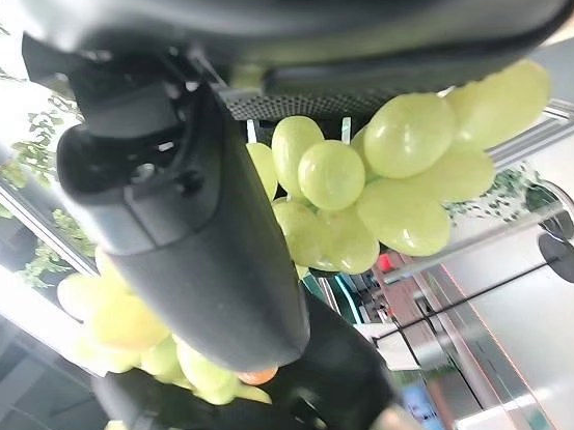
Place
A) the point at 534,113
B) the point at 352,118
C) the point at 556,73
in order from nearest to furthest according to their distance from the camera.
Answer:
the point at 534,113 → the point at 352,118 → the point at 556,73

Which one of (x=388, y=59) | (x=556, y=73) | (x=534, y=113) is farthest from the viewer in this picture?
(x=556, y=73)

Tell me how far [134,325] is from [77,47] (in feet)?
0.321

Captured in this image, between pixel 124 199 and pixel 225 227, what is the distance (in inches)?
0.76

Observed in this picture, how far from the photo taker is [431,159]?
3.76 inches

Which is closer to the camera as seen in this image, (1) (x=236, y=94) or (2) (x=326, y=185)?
(1) (x=236, y=94)

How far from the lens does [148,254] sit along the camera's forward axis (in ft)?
0.203

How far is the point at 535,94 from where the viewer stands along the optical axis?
0.087 meters

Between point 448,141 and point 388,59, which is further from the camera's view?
point 448,141

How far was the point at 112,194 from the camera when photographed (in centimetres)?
5.4

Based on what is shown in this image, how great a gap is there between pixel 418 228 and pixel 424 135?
30 mm

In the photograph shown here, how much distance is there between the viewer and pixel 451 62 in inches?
2.18

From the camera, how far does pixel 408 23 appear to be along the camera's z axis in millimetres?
49

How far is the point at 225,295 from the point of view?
7.2 cm

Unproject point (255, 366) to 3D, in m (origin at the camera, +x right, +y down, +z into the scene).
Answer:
(-0.010, 0.045, 0.093)

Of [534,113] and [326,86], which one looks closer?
[326,86]

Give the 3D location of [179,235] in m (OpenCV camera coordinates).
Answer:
(-0.021, 0.004, 0.060)

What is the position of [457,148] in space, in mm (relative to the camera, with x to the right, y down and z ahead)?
(53, -21, 99)

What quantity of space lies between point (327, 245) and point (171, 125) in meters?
0.072

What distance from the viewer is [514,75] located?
8.4 centimetres

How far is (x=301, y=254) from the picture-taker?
0.365 feet

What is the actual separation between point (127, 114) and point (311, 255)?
0.076 metres
